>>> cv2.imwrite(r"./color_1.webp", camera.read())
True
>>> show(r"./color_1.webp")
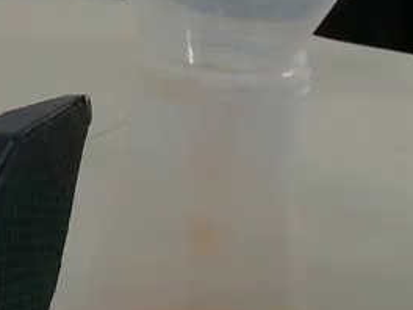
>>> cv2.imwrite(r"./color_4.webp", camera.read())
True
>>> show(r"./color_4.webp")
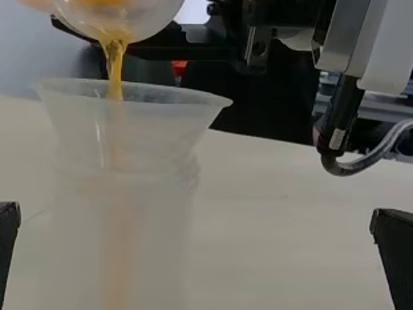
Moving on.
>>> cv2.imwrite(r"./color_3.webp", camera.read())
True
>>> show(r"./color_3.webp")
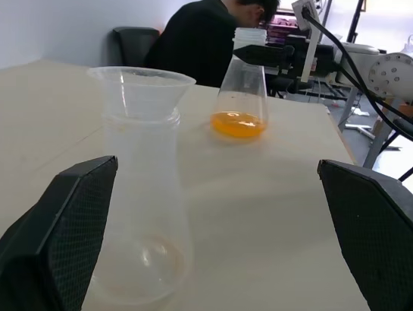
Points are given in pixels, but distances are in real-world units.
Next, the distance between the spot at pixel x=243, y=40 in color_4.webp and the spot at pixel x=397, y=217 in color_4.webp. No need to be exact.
0.12m
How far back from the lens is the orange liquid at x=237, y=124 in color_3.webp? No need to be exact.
0.43m
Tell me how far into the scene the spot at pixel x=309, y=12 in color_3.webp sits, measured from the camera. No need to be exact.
0.35m
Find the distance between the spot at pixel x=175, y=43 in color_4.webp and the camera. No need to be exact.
0.22m
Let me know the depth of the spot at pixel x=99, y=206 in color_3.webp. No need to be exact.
0.08m
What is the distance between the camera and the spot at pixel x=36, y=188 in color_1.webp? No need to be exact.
0.08m
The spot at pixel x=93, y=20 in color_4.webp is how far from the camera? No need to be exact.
0.18m
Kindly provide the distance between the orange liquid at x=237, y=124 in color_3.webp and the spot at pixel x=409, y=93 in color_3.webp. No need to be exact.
0.21m
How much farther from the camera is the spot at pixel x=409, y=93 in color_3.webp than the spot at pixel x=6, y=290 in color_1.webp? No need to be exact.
0.27m
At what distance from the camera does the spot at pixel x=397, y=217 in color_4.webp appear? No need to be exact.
0.10m
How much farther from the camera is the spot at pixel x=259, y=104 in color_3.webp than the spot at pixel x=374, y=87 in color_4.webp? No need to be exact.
0.24m
